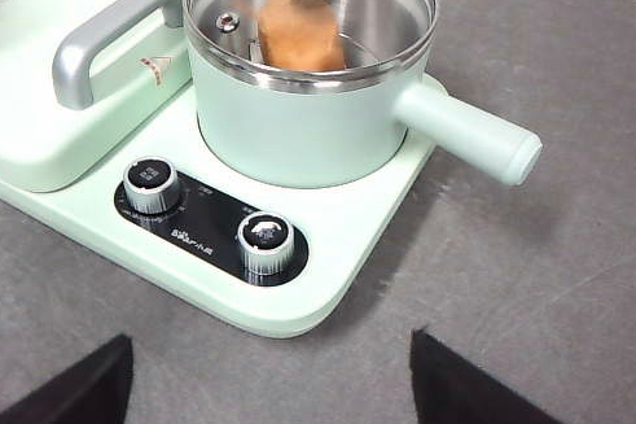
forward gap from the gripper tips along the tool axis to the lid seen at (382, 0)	12 inches
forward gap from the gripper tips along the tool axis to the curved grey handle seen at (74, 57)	11 inches
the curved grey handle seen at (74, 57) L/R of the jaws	left
